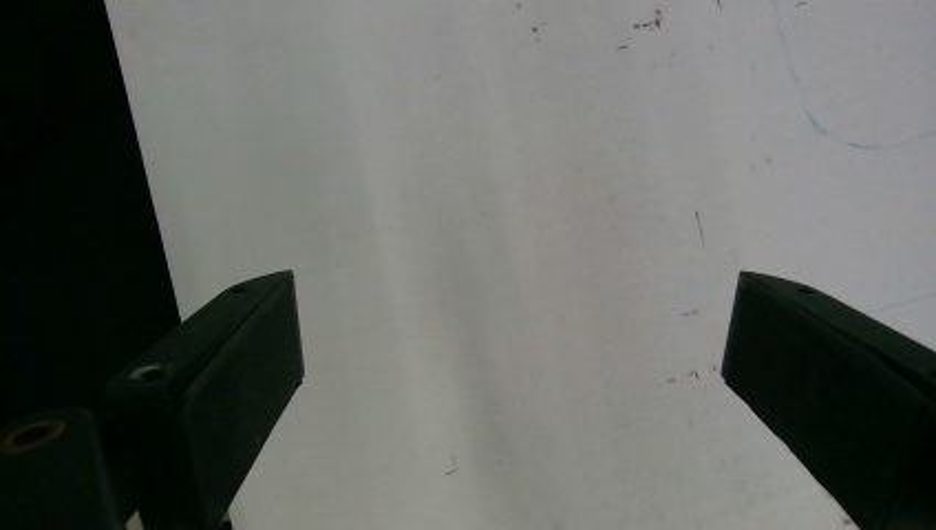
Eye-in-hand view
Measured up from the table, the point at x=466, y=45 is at 0.0 inches.
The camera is 8.5 inches above the table.
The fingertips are 4.1 inches off the table.
